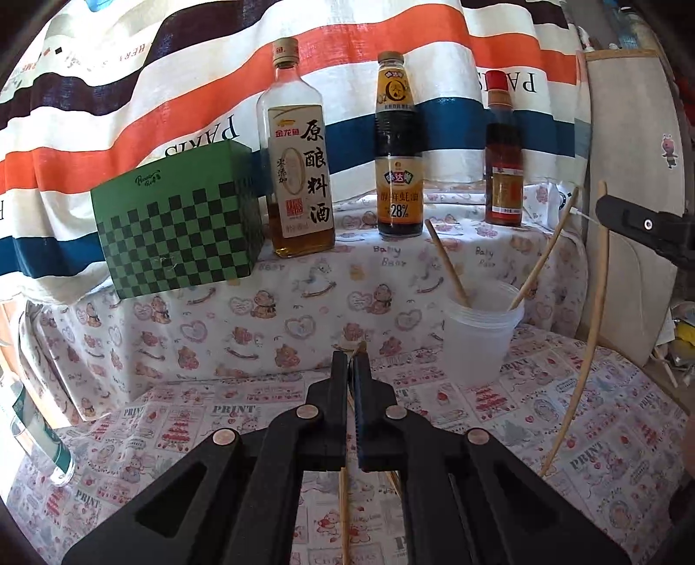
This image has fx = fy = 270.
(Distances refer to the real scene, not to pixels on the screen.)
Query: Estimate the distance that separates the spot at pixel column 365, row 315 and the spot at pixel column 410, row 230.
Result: ~0.118 meters
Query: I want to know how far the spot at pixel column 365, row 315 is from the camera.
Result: ~0.311 meters
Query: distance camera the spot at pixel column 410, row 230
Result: ~0.320 meters
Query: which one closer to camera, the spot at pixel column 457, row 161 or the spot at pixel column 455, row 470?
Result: The spot at pixel column 455, row 470
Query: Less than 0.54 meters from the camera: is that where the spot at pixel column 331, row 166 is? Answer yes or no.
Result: Yes
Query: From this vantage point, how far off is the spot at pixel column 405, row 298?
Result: ~0.313 meters
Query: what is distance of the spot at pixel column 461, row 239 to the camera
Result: ~0.305 meters
